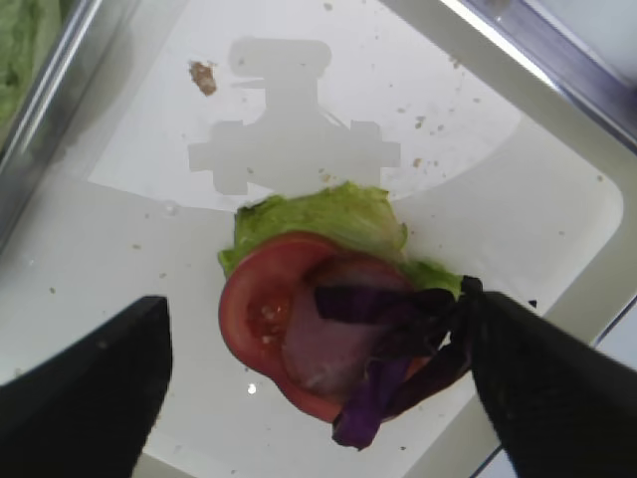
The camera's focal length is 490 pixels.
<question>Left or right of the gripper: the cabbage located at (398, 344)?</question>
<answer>right</answer>
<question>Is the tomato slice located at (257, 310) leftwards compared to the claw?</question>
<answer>yes</answer>
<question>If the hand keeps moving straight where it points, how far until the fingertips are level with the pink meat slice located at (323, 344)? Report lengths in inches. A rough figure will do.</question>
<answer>approx. 2 in</answer>
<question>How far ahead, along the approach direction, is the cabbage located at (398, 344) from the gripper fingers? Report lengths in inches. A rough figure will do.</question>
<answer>approx. 2 in</answer>
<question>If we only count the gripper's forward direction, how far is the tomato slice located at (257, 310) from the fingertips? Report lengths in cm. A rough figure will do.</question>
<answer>approx. 6 cm</answer>
